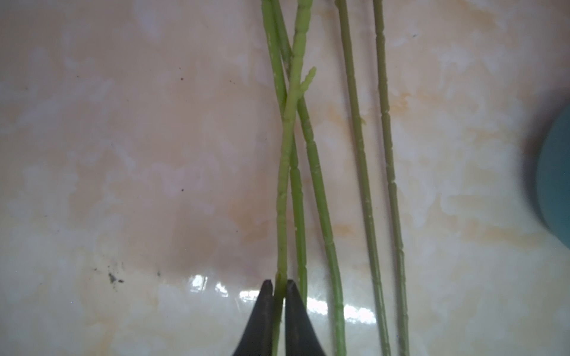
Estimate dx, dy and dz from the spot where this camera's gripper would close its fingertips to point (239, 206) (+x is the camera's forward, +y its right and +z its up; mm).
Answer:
(17, -21, 36)

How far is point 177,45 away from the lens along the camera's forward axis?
0.340 ft

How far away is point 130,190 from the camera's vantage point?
0.108 metres

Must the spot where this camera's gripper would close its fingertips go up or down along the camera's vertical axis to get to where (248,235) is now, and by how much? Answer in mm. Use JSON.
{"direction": "up", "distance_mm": 21}

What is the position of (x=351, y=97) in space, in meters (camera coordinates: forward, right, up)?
(0.107, 0.040, 0.040)

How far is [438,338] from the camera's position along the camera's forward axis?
0.397ft

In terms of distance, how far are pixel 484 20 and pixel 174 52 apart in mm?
169

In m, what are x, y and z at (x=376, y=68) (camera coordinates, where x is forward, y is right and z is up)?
(0.109, 0.054, 0.056)

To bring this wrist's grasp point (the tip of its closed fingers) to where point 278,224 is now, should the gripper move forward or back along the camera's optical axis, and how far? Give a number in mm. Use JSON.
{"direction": "forward", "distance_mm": 18}

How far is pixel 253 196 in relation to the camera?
0.363ft

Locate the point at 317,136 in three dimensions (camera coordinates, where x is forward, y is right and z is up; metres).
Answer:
(0.110, 0.022, 0.021)

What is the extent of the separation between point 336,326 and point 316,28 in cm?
15.7

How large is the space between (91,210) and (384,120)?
0.166m

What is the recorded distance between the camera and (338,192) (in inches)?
4.43

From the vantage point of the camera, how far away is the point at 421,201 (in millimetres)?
115

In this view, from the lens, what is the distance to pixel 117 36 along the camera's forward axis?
102 millimetres

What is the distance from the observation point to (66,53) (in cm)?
10.2

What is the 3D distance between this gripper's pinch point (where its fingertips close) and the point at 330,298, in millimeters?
42

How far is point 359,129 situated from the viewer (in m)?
0.108

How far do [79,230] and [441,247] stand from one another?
0.205 meters

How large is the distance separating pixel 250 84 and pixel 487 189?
147 millimetres

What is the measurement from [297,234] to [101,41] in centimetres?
14.0
